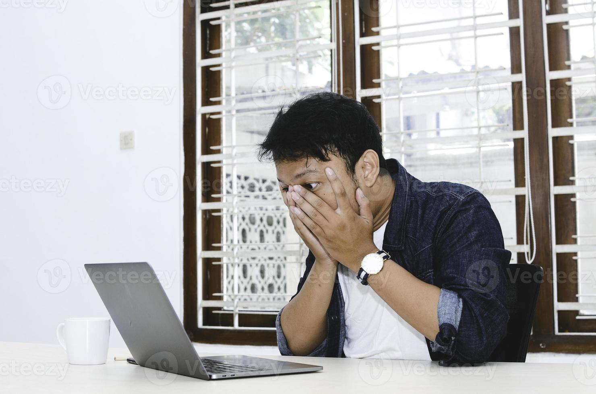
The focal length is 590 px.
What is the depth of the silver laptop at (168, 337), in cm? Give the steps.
Edge pixels: (85, 265), (321, 368)
Physical span ≈ 39.9 cm
Span in pixels = sqrt((321 - 85)^2 + (368 - 265)^2) = 257 px
Depth = focal length * physical span / span in pixels = 590 * 39.9 / 257 = 91.6 cm
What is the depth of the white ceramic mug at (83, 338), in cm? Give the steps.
Edge pixels: (56, 337), (109, 337)
Physical span ≈ 9.3 cm
Span in pixels = 109 - 56 = 53 px
Depth = focal length * physical span / span in pixels = 590 * 9.3 / 53 = 103.5 cm
